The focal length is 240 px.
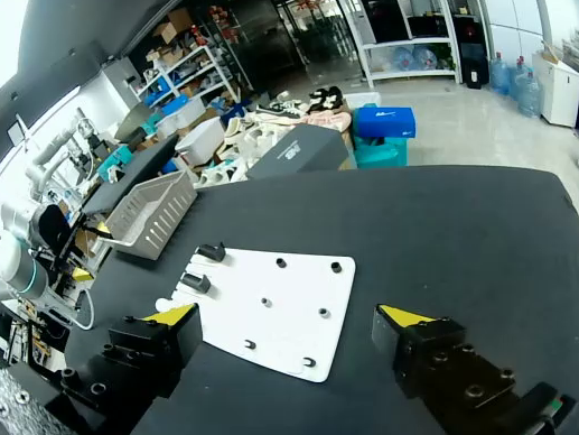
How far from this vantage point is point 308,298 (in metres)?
0.28

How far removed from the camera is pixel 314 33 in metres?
3.20

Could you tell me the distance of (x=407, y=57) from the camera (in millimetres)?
2111

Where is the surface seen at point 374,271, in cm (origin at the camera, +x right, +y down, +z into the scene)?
(10.6, 6.7, 27.5)

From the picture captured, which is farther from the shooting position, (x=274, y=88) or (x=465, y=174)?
(x=274, y=88)

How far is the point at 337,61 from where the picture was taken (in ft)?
11.21

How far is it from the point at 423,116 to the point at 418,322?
2.26 meters

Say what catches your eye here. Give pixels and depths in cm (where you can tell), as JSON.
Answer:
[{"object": "basket", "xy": [150, 214]}, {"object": "board", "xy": [283, 298], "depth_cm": 29.0}]

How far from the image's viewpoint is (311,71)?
375.5 cm

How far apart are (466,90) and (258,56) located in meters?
3.52

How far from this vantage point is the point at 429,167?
13.67 inches

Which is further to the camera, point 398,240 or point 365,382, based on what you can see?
point 398,240

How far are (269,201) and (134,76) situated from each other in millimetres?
5476

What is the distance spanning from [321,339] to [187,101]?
294.6 cm

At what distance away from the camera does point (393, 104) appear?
2.06 m

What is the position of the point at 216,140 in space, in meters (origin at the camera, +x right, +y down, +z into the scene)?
(-0.599, -0.635, 1.815)

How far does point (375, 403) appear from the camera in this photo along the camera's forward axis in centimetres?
17.1

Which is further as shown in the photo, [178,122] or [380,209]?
[178,122]
